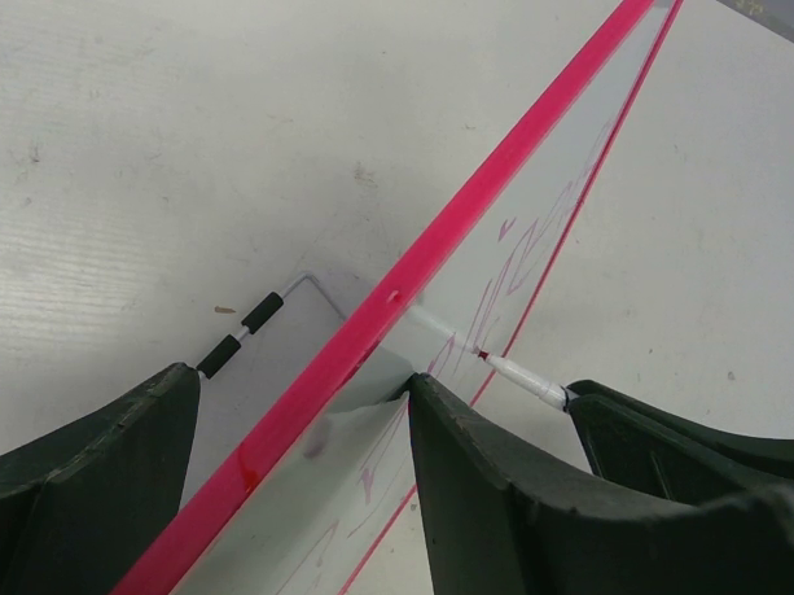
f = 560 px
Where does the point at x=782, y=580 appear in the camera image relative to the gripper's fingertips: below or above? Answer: Below.
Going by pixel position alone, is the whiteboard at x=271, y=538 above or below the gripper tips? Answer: Below.
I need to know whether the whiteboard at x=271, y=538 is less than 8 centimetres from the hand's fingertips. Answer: Yes.
